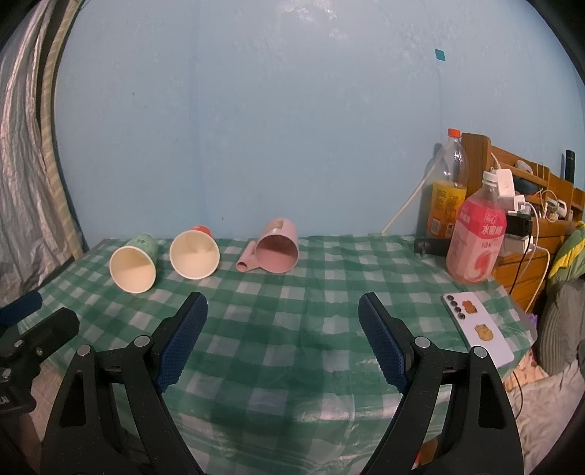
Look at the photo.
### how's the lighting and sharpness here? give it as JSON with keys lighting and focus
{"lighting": "bright enough to see everything clearly", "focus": "mostly sharp"}

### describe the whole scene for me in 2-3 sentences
A robot gripper with two dark fingers is over a green checked cloth, with a few paper cups lying on their sides near the far edge. Two drink bottles, one with orange liquid and one pink, stand on the right by a wooden shelf with cables and a charger-like white item. A plain pale blue wall fills the background, with a silvery curtain on the left.

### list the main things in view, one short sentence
Paper cups, two drink bottles, a white card with cookie-like pictures, a checked cloth, a wooden shelf with cables, a curtain and the gripper fingers.

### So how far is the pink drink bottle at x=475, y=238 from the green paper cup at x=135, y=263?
59.5 cm.

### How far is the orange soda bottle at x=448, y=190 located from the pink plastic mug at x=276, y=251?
38.2 cm.

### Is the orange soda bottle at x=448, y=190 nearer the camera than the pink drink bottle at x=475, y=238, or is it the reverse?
The pink drink bottle.

